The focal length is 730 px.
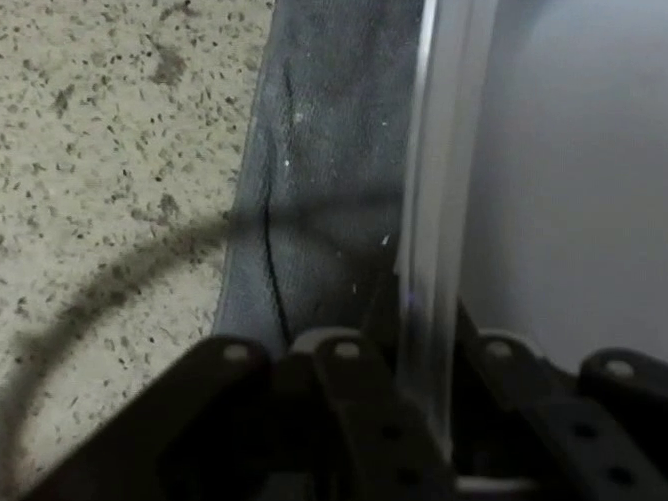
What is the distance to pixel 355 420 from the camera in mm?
103

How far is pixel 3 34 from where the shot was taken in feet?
0.894

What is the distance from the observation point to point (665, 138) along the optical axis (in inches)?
9.29

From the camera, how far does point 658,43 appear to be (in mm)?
235

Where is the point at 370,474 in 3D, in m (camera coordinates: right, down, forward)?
(0.004, 0.027, 0.091)

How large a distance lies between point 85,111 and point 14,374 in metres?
0.104

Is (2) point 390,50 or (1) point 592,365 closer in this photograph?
(1) point 592,365

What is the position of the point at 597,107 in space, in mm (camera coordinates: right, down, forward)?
(80, -44, 231)

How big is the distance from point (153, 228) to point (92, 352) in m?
0.053

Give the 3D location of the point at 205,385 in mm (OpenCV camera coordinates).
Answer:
(-20, 21, 114)

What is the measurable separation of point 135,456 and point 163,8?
242mm

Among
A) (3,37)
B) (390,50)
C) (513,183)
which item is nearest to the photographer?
(513,183)

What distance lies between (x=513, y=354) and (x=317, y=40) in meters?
0.212

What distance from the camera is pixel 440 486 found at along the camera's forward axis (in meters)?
0.089

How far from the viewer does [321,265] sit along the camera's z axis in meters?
0.294

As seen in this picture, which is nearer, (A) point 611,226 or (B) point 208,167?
(A) point 611,226

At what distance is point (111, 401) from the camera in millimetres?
275

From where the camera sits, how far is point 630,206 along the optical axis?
0.233m

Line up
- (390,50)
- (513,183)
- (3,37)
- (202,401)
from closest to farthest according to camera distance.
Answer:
(202,401) → (513,183) → (3,37) → (390,50)

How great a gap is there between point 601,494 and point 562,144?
0.515ft

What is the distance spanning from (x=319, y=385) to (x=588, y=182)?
0.145m

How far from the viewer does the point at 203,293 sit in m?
0.292

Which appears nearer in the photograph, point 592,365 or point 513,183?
point 592,365
